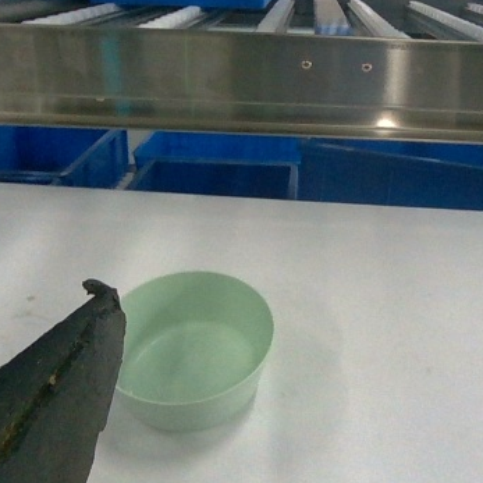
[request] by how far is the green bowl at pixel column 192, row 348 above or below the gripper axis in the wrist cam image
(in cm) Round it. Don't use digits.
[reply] Down by twenty-five centimetres
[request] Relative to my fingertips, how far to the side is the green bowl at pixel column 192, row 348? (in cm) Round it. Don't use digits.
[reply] Left by ten centimetres
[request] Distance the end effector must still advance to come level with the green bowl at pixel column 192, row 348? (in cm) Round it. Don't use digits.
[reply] Twenty-two centimetres
